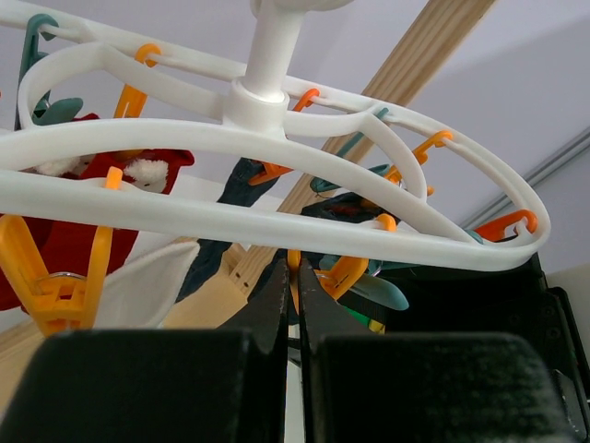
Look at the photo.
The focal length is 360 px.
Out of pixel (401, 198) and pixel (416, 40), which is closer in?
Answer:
pixel (401, 198)
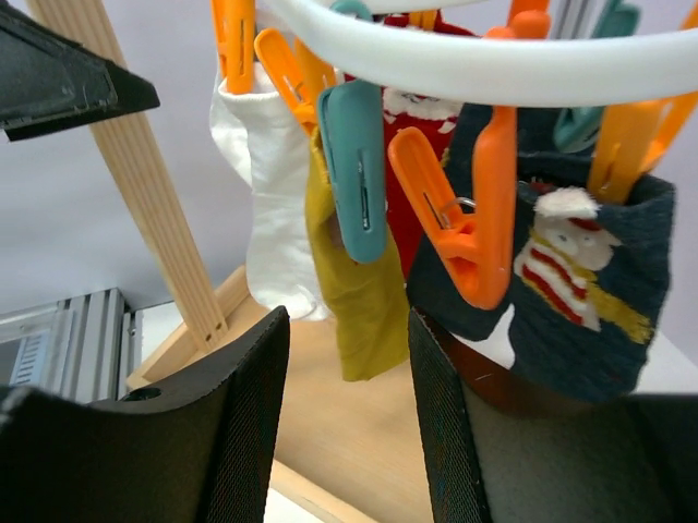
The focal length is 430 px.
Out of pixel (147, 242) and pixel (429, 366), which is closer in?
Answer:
pixel (429, 366)
